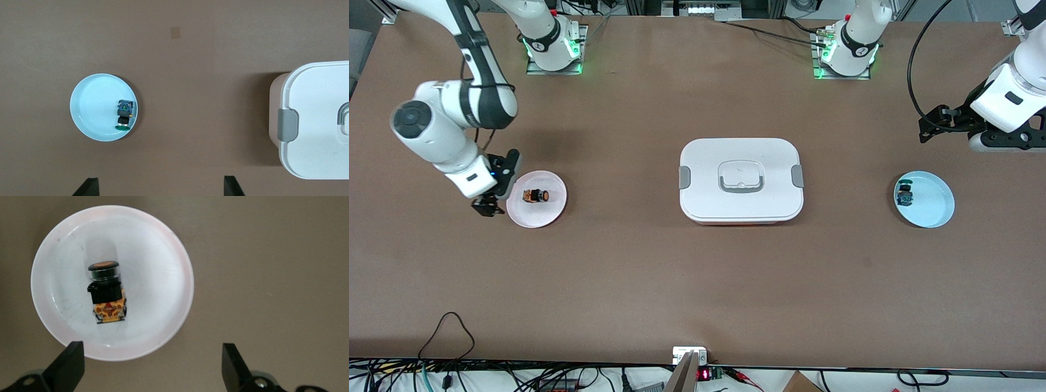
> Operator question: how far should I jog the arm left/right and up/down to center on the orange switch at [105, 289]? Roughly is fine.
It needs 2in left and 1in up.
> Determine the axial distance between the fingertips and the orange switch at [105, 289]. Roughly is fine.
4in ahead.
